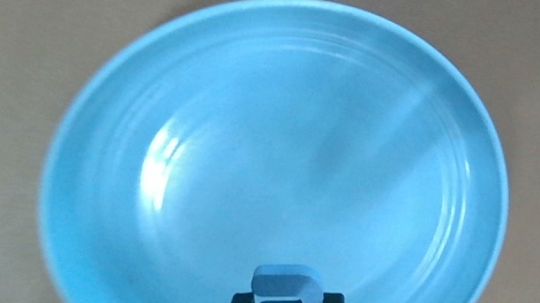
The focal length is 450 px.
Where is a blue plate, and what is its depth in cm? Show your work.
Location: (290, 134)
Opposite edges: (41, 188), (507, 177)
Apparent span = sqrt((507 - 41)^2 + (188 - 177)^2) = 466 px
Physical span ≈ 18.8 cm
Depth = focal length * physical span / apparent span = 450 * 18.8 / 466 = 18.2 cm
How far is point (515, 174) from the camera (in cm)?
21.8
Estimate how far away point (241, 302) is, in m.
0.152
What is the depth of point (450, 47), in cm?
19.3
